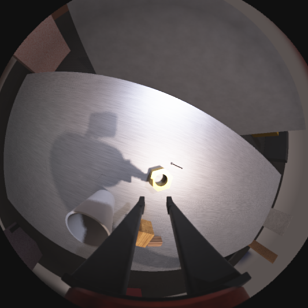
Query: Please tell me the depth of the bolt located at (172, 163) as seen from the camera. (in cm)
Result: 20.6 cm
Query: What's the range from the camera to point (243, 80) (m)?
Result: 0.301 m
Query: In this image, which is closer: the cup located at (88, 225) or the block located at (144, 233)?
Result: The cup
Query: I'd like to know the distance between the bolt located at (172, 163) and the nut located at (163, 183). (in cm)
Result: 4.1 cm
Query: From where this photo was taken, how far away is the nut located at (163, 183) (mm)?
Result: 199 mm
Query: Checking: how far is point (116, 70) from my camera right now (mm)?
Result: 565 mm
